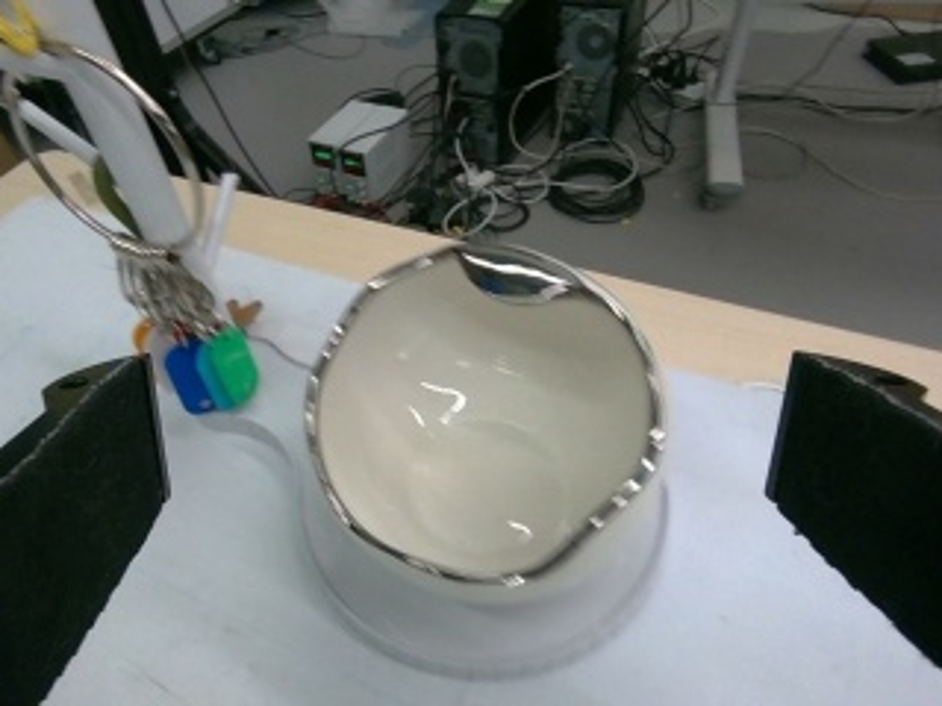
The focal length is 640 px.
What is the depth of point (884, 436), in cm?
7.7
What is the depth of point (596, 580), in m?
0.256
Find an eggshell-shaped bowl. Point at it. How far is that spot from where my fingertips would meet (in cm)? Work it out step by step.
Where the fingertips would meet: pixel (448, 389), depth ≈ 11.2 cm
Eggshell-shaped bowl: pixel (487, 428), depth ≈ 28.9 cm
Ahead = object depth − fingertip depth = 28.9 − 11.2 = 17.7 cm
Right of the fingertips ≈ 3.2 cm
Down from the fingertips ≈ 2.8 cm
Distance = √(ahead² + right² + down²) = √(17.7² + 3.2² + 2.8²) = 18.2 cm
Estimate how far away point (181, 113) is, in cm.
131.7
